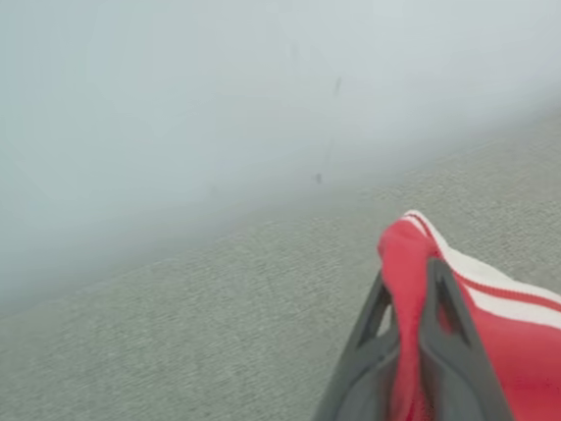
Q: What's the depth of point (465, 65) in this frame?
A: 0.448 m
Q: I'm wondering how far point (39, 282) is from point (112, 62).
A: 0.190 m
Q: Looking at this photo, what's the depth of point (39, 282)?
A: 0.430 m
